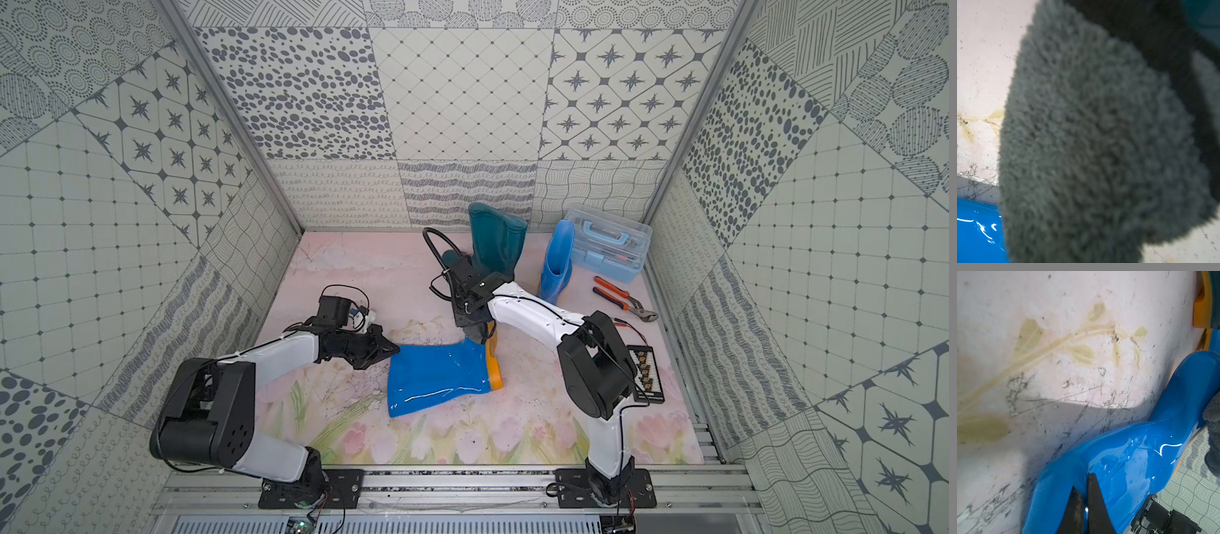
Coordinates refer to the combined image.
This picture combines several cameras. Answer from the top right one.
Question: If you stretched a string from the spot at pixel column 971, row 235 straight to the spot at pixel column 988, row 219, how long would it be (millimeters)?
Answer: 29

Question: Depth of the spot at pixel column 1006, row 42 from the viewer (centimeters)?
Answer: 17.4

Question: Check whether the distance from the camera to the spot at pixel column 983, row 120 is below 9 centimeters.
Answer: No

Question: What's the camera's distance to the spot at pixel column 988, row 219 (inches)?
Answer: 6.6

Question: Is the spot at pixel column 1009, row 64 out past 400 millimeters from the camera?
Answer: No

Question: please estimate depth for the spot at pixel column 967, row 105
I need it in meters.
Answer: 0.168

